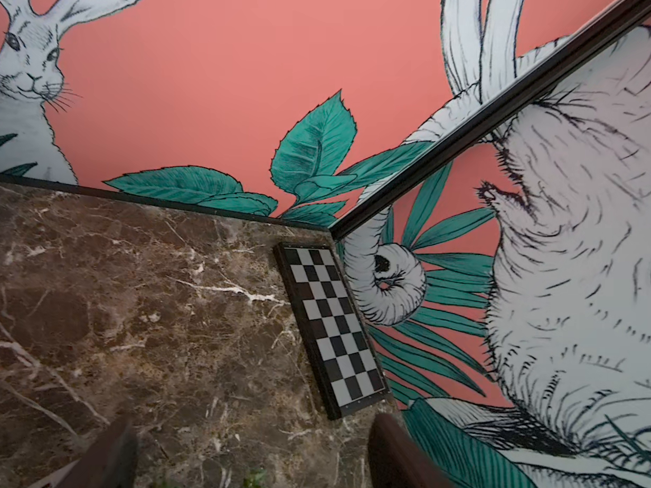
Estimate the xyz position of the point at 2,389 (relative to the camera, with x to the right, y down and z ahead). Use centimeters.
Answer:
(-30.5, 13.1, 28.3)

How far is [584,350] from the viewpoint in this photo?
614 millimetres

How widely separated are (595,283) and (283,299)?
1.493 feet

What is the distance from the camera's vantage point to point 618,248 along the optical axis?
59.9 centimetres

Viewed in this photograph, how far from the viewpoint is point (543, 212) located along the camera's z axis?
2.157 feet

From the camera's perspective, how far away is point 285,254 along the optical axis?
64.5cm

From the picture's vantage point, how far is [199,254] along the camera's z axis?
53.3 centimetres

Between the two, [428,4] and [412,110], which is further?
[412,110]

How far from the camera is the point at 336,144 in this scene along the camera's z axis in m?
0.632

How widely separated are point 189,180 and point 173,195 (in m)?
0.041

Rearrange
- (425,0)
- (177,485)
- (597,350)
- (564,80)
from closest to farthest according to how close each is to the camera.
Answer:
(177,485)
(425,0)
(597,350)
(564,80)

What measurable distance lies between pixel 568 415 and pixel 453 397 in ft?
0.533

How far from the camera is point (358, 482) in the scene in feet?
1.818

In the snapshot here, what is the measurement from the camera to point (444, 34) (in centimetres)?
52.6

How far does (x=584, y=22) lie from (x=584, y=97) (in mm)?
101

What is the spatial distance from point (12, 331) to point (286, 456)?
36.5cm

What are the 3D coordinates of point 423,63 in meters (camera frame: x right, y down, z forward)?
(0.136, -0.249, 0.556)

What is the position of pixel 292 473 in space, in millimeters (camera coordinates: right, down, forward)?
(-49, 284, 480)

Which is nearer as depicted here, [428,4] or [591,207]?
[428,4]

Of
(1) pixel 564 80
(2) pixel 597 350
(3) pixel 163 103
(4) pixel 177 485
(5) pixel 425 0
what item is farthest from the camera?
(1) pixel 564 80

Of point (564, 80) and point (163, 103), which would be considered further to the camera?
point (564, 80)

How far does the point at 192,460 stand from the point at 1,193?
0.373 meters

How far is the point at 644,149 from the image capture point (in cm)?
59.1
